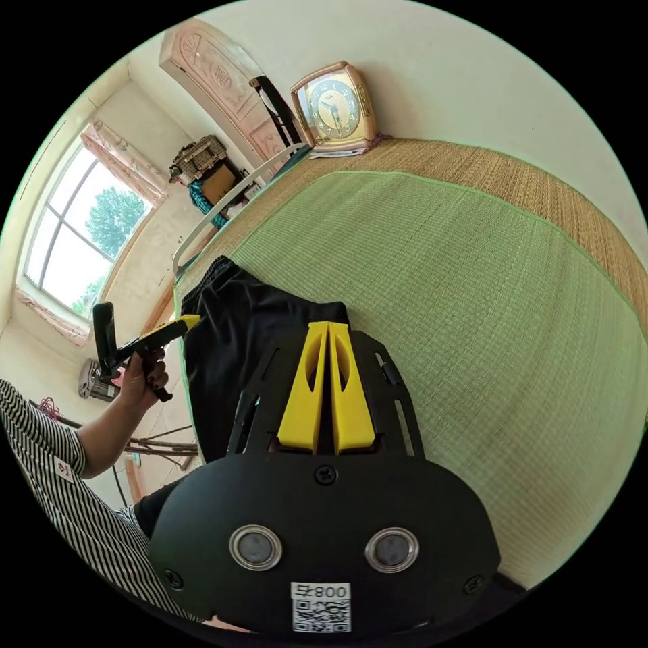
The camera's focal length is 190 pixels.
### I'd like the distance from the camera to point (492,302).
5.7 inches.

### For this image, is the camera closer to point (219,293) or not, when compared with point (469,219)? Answer yes or no.
No.

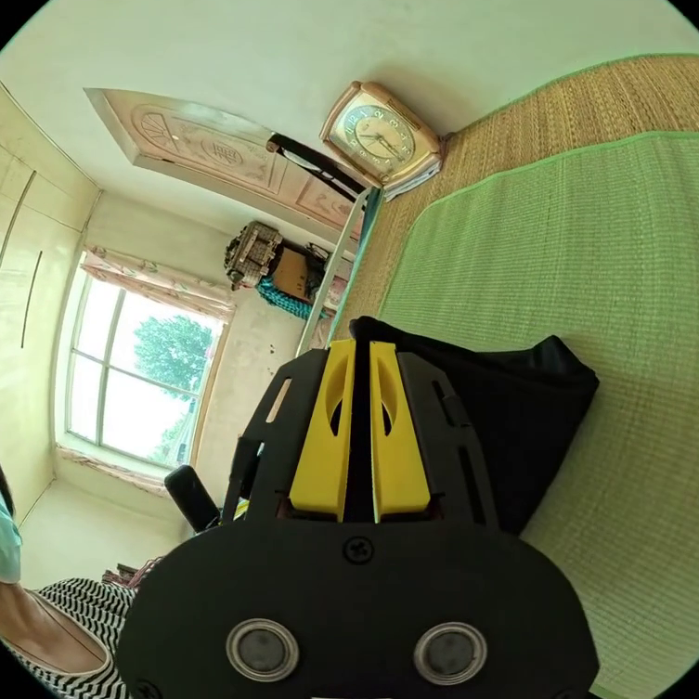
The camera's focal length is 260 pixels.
### I'd like the distance from the camera to point (195,166).
46.0 inches.

### For this image, is the camera closer to point (274,153) or not, when compared with point (473,168)? Answer yes or no.
No.

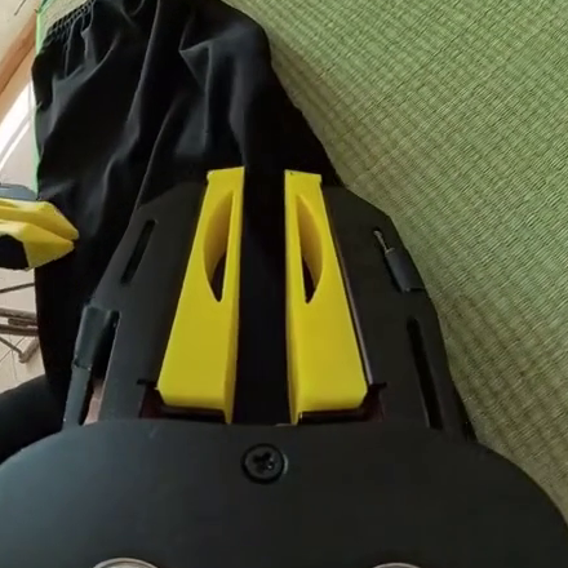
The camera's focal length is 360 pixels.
### I'd like the distance from the camera to point (156,400).
2.6 inches.

### For this image, is the camera closer to point (479,271) or not, when compared with point (354,223)? Answer yes or no.
No.

